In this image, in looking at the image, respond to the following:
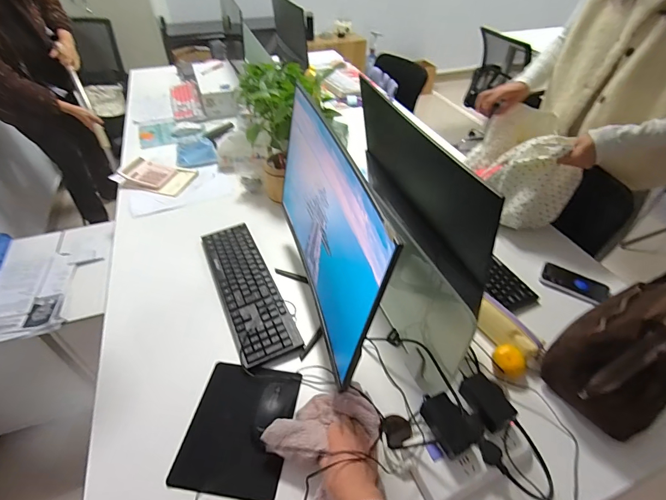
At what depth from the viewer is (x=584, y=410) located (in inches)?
23.69

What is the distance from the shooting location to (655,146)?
85.1 cm

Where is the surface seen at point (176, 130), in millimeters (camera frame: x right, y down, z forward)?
(-601, -459, 1385)

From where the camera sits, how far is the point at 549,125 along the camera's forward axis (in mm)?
1006

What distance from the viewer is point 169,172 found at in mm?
1187

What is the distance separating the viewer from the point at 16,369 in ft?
4.00

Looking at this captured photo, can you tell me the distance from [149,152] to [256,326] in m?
0.91

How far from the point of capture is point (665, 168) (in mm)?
914

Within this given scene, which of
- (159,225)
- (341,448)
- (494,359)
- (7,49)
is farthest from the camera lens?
(7,49)

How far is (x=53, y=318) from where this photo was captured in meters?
0.98

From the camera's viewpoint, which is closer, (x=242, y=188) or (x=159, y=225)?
(x=159, y=225)

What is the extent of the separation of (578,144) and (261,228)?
81.4 cm

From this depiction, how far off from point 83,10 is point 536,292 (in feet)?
8.89

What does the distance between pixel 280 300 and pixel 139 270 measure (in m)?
0.38

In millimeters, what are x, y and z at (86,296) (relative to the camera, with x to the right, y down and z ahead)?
(-735, 138, 1079)

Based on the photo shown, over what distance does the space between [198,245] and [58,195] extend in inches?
65.79

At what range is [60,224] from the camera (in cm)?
190.8

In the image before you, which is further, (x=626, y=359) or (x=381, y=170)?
(x=381, y=170)

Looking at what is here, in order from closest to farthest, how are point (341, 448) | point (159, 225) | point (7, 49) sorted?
point (341, 448) → point (159, 225) → point (7, 49)

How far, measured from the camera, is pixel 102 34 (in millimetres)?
2059

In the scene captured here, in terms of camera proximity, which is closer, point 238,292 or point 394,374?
point 394,374

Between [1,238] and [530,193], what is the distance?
62.42 inches

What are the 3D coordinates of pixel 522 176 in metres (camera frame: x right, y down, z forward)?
(0.503, -0.197, 0.962)
